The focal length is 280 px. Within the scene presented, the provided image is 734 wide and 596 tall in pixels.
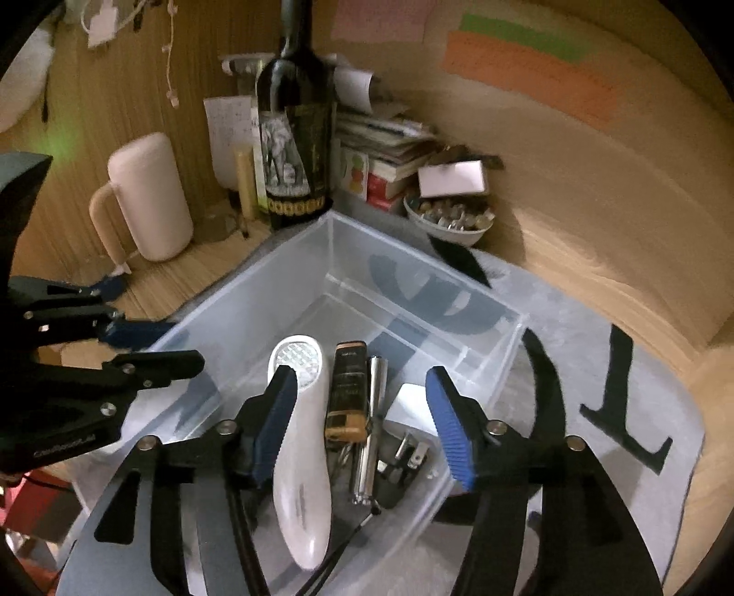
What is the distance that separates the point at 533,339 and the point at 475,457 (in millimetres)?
216

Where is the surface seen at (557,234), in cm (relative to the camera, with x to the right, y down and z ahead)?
(24.9, -8.9, 28.7)

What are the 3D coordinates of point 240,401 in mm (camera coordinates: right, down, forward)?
(-87, 71, 185)

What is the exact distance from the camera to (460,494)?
14.9 cm

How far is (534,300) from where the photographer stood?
0.879ft

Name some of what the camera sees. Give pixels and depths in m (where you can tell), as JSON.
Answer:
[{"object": "pink jug", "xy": [152, 197], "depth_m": 0.233}, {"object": "white plug adapter", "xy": [408, 413], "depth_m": 0.157}, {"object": "silver metal cylinder", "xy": [372, 422]}, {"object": "dark wine bottle", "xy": [296, 138], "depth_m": 0.215}, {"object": "dark yellow-ended gadget", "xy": [349, 390], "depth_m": 0.169}, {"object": "clear plastic box", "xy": [321, 257]}]

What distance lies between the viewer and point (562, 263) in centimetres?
30.1

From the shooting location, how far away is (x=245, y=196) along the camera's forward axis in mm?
332

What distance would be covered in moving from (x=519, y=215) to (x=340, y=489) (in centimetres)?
35.3

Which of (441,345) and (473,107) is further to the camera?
(473,107)

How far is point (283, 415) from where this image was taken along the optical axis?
0.098 meters

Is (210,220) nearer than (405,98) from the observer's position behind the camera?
No

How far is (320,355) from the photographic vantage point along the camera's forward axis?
172 millimetres

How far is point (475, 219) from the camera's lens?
28.5 cm

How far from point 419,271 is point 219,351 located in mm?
148

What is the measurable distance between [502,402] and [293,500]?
6.61 inches

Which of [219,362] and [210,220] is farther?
[210,220]

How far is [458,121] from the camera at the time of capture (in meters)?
0.283
